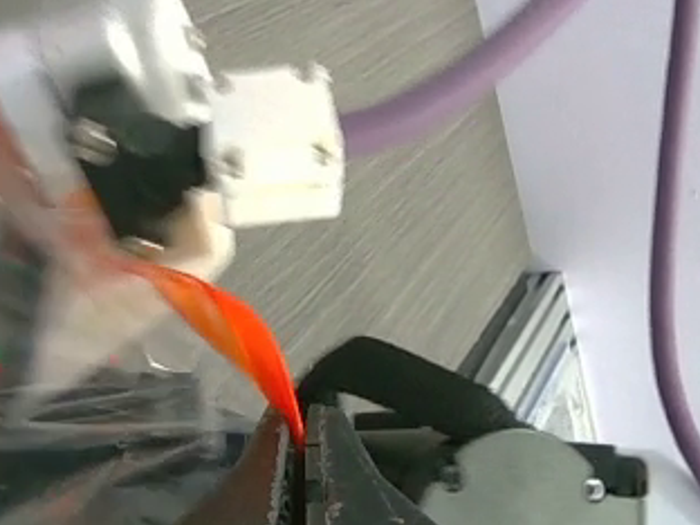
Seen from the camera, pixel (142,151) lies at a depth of 13.9 cm.
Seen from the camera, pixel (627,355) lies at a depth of 85.2 cm.
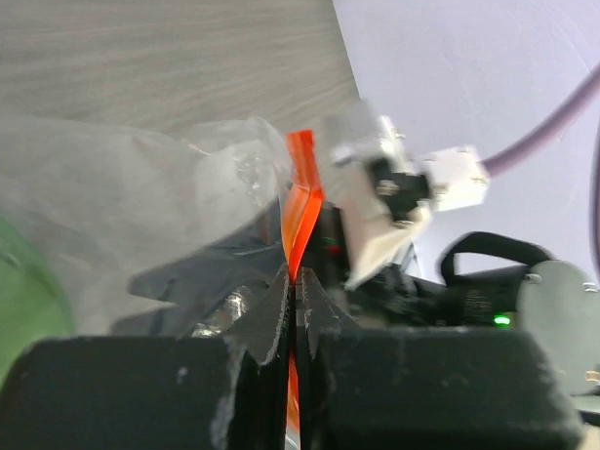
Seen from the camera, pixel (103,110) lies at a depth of 30.1 cm.
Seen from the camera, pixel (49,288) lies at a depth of 24.5 cm.
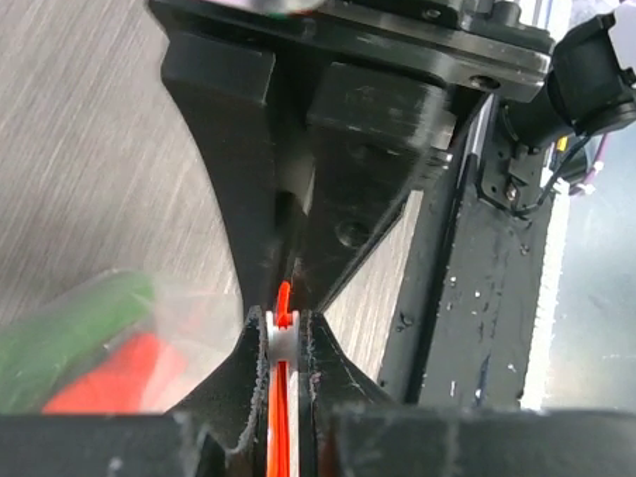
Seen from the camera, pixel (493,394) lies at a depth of 47.8 cm.
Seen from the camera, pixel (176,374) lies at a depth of 36.6 cm.
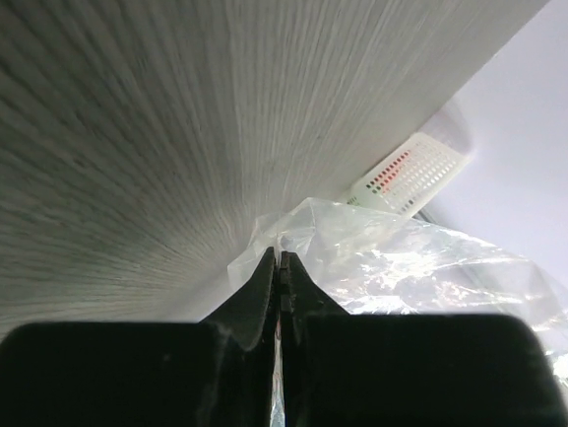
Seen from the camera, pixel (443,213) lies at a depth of 93.4 cm.
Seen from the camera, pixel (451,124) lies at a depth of 71.3 cm.
